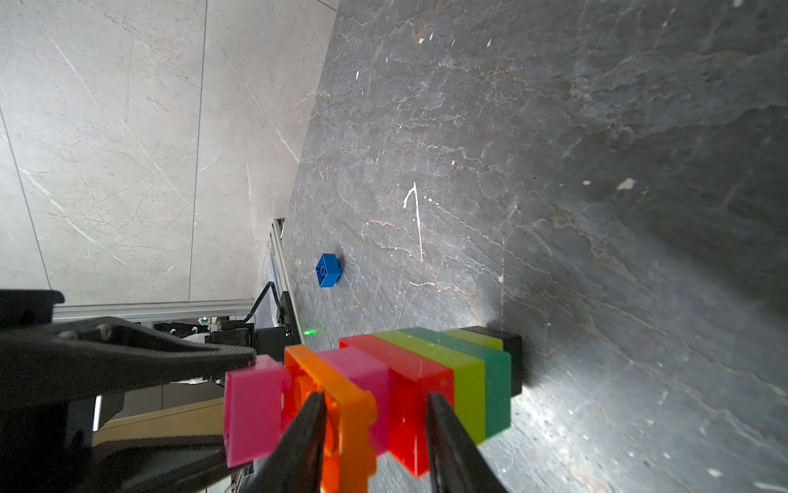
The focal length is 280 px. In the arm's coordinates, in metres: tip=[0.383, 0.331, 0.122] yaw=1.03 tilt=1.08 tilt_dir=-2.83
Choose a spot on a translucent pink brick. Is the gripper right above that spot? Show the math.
Translucent pink brick: at (253, 409)
Going straight down, the gripper lands at: (382, 404)
Gap right in the picture ≈ -0.053 m
Gap up in the picture ≈ -0.012 m
Picture right, in the arm's axes = (cos(yaw), sin(yaw)) = (cos(1.03), sin(1.03)) = (0.515, 0.857)
Picture up, in the arm's axes = (-sin(yaw), cos(yaw)) = (-0.857, 0.515)
Move = gap right × picture right + gap up × picture up = -0.053 × (0.515, 0.857) + (-0.012) × (-0.857, 0.515) = (-0.017, -0.052) m
Goal = tip + move = (0.383, 0.331) + (-0.017, -0.052) = (0.366, 0.279) m
Distance to move = √((-0.017)² + (-0.052)²) = 0.055 m
Lined up (within 0.02 m)? 0.055 ≥ 0.02, so no
